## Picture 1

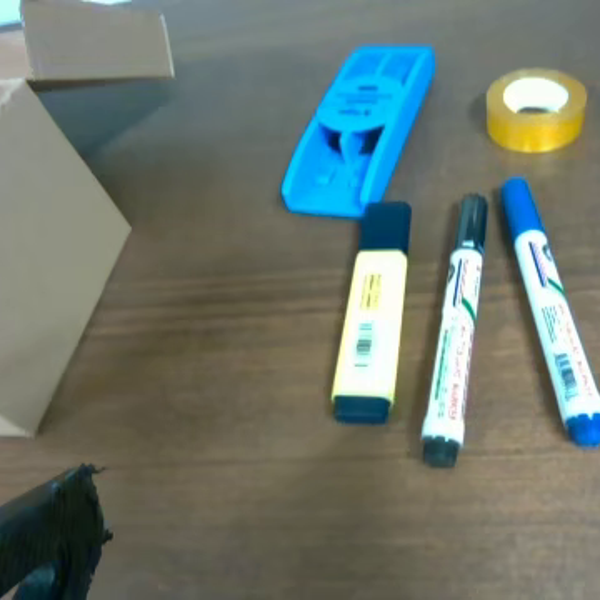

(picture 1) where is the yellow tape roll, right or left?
right

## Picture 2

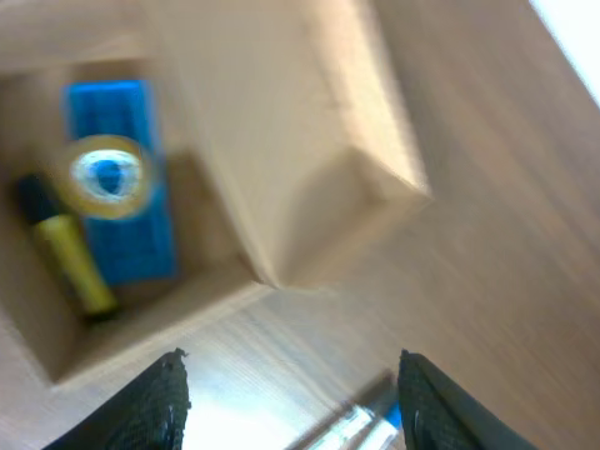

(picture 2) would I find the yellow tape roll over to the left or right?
left

